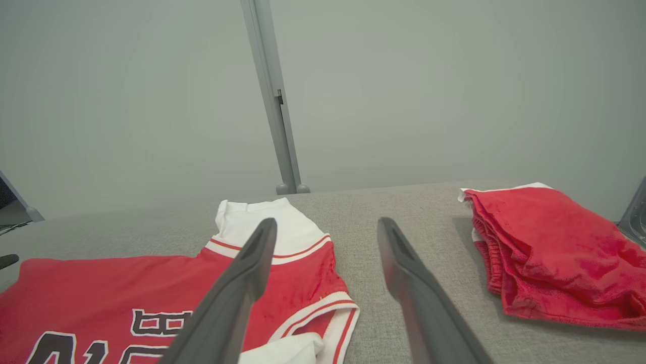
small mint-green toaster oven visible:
NO
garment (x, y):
<101, 277>
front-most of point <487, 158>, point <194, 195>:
Point <487, 158>
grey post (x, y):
<272, 101>
